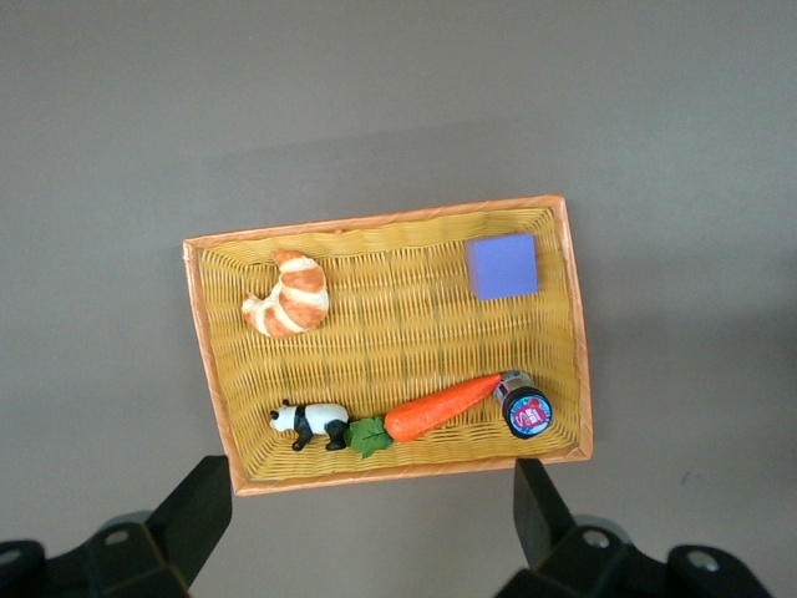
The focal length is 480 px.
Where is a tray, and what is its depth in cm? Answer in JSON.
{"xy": [405, 333], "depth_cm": 56.2}
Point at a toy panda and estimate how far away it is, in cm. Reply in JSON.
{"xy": [328, 417], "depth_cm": 54.4}
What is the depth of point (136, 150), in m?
0.543
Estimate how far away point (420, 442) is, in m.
0.562
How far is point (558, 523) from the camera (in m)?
0.114
